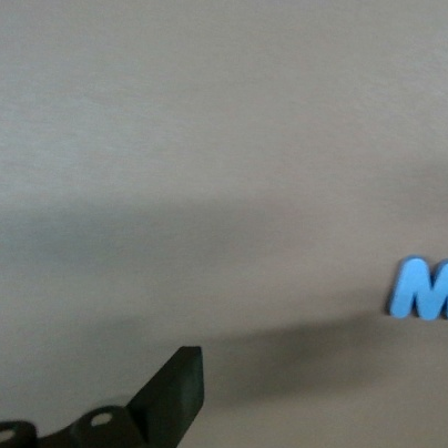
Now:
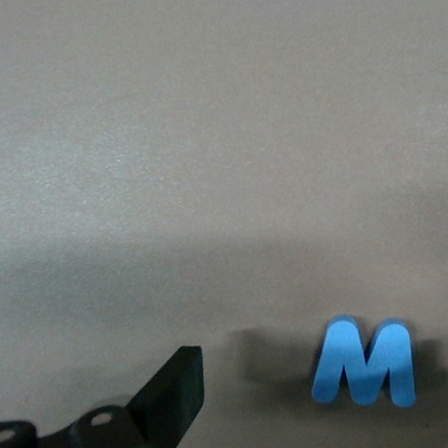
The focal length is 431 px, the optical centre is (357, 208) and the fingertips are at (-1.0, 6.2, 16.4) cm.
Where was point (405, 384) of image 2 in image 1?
out of view
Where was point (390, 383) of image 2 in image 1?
out of view
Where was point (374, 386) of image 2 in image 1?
[436, 306]
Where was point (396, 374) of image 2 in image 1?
out of view
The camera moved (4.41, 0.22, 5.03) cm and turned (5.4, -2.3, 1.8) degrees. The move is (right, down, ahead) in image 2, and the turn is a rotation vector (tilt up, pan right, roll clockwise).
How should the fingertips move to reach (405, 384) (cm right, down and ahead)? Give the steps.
In image 1: out of view, so can't triangulate
Depth by eye ≈ 16.0 cm
Right of the camera = (x − centre x) × depth / focal length = (405 − 357) × 16.0 / 431 = 1.8 cm
Down from the camera = (y − centre y) × depth / focal length = (384 − 208) × 16.0 / 431 = 6.5 cm
From the fingertips = (right, down, depth) − fingertips = (1.8, 6.5, 16.0) − (-1.0, 6.2, 16.4) = (2.8, 0.3, -0.4) cm
Would the fingertips close on that exact spot? maybe
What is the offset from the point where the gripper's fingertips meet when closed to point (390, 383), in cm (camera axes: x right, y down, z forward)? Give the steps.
In image 1: out of view, so can't triangulate
Depth by eye ≈ 15.9 cm
Right of the camera = (x − centre x) × depth / focal length = (390 − 357) × 15.9 / 431 = 1.2 cm
Down from the camera = (y − centre y) × depth / focal length = (383 − 208) × 15.9 / 431 = 6.5 cm
From the fingertips = (right, down, depth) − fingertips = (1.2, 6.5, 15.9) − (-1.0, 6.2, 16.4) = (2.2, 0.3, -0.5) cm
Would the fingertips close on that exact spot? maybe
